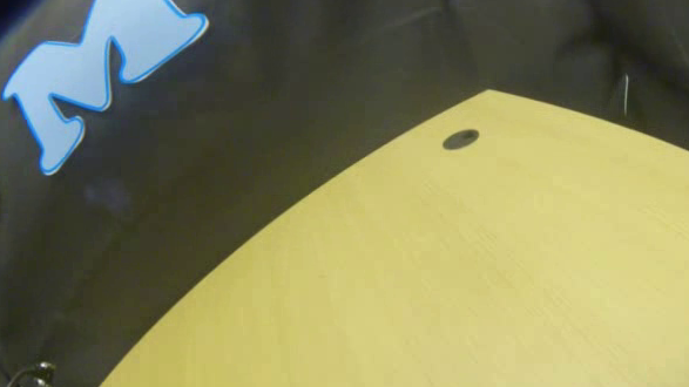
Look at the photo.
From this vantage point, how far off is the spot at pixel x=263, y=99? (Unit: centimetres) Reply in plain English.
The spot at pixel x=263, y=99 is at a depth of 57.1 cm.

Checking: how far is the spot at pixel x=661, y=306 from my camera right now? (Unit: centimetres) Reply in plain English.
The spot at pixel x=661, y=306 is at a depth of 17.3 cm.

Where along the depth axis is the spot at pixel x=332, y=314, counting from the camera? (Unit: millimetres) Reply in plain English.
The spot at pixel x=332, y=314 has a depth from the camera of 342 mm.

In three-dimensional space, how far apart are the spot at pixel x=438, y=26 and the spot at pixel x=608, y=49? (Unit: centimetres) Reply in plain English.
The spot at pixel x=438, y=26 and the spot at pixel x=608, y=49 sit about 29.0 cm from each other.

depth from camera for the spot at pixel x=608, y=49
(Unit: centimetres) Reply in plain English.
Along the camera's viewing axis, the spot at pixel x=608, y=49 is 53.2 cm out.

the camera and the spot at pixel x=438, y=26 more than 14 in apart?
yes

